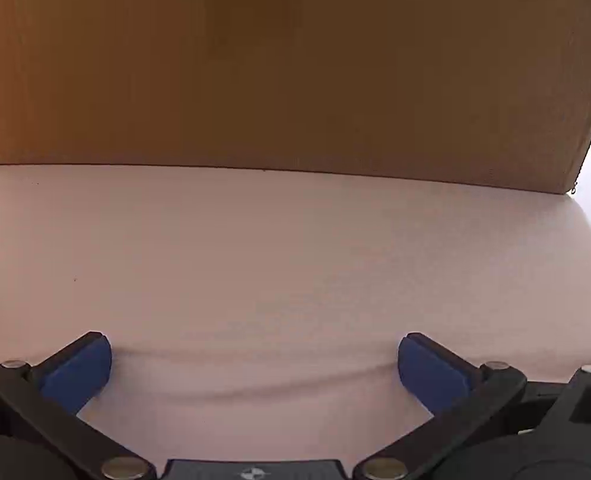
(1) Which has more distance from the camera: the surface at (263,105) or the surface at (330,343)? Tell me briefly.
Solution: The surface at (263,105), it's more distant.
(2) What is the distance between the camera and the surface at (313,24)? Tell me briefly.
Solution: Approximately 18.9 centimetres.
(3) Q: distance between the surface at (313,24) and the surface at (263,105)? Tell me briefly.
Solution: It comes to 5.1 centimetres.
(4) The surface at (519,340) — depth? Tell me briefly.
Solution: It's roughly 18.0 centimetres from the lens.
